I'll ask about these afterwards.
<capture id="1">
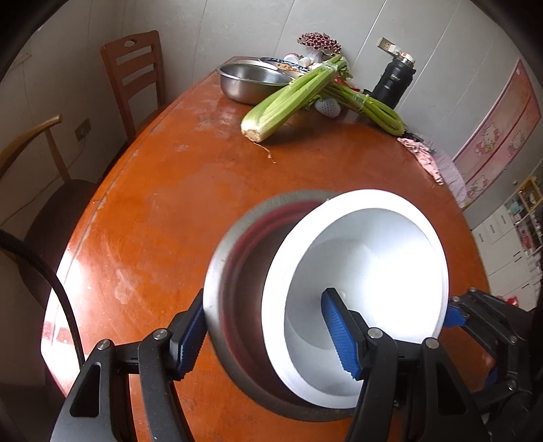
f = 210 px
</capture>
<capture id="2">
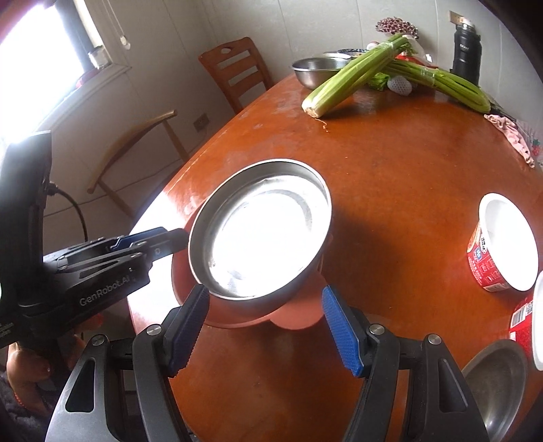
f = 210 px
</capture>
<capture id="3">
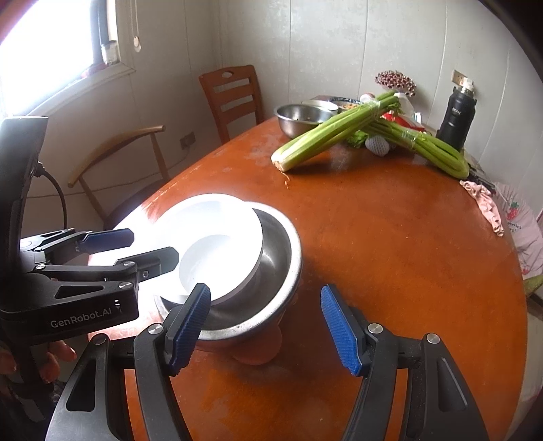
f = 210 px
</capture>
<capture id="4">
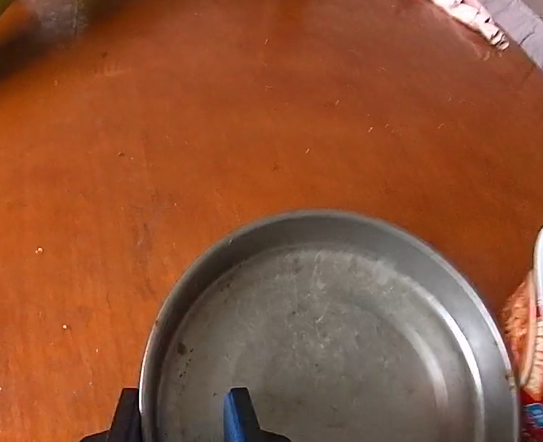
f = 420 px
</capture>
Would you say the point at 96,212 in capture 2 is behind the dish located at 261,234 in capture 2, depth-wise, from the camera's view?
Yep
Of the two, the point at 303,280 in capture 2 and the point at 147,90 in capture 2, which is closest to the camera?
Looks like the point at 303,280 in capture 2.
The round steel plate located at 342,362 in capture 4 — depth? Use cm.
The round steel plate located at 342,362 in capture 4 sits about 14.4 cm away.
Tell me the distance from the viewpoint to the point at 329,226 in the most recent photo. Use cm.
Roughly 15.5 cm from the viewpoint.
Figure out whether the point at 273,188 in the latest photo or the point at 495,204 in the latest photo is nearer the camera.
The point at 273,188 in the latest photo, I think.
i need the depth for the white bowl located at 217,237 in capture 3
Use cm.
The depth is 20.5 cm.
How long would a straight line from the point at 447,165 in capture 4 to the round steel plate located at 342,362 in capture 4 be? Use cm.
Just about 15.1 cm.
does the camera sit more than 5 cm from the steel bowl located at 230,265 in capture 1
Yep
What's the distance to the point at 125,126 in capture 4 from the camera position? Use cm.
Depth: 18.6 cm.
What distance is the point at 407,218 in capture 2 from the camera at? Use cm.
Roughly 19.0 cm.
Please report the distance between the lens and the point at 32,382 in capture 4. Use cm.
That's 11.1 cm.
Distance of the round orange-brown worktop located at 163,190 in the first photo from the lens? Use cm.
Around 20.8 cm.
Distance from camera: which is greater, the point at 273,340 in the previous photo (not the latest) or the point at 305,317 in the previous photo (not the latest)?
the point at 305,317 in the previous photo (not the latest)
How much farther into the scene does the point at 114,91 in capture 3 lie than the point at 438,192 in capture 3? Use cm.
20.8 cm more distance.
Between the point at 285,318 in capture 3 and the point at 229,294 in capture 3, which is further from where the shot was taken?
The point at 285,318 in capture 3, by depth.
